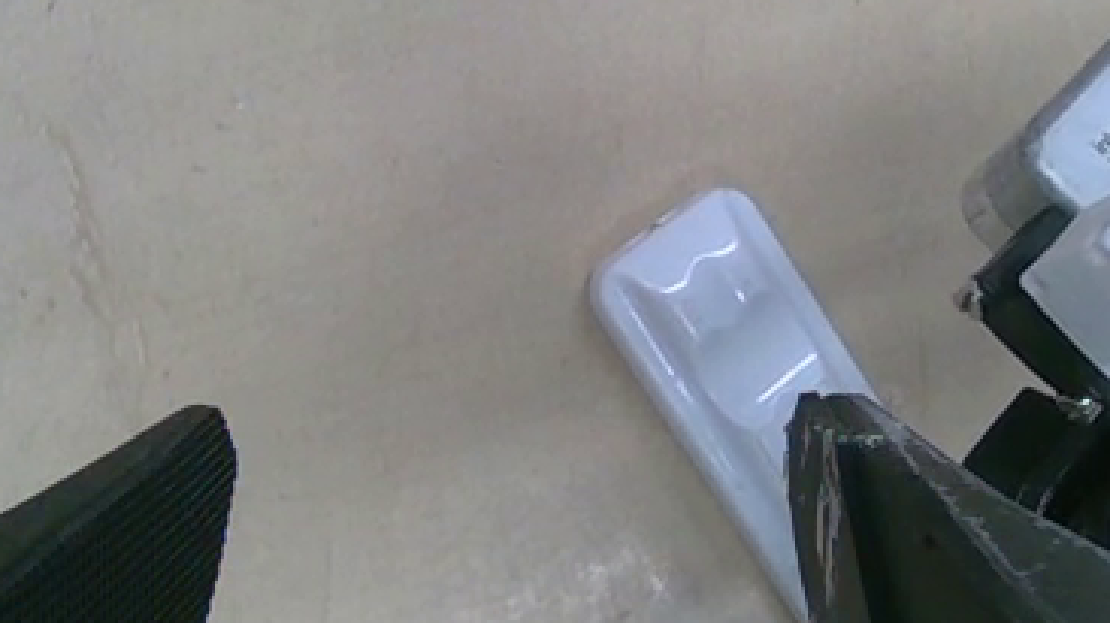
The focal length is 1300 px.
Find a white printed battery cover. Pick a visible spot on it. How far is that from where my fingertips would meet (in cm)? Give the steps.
Where the fingertips would meet: at (527, 415), depth ≈ 14.8 cm
White printed battery cover: at (706, 303), depth ≈ 32.0 cm
Forward = object depth - fingertip depth = 32.0 - 14.8 = 17.2 cm
Right of the fingertips ≈ 3.4 cm
Down from the fingertips ≈ 0.1 cm
Total distance = √(forward² + right² + down²) = √(17.2² + 3.4² + 0.1²) = 17.5 cm
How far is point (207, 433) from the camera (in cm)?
13.9
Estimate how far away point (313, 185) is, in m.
0.313
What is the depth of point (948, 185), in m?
0.368
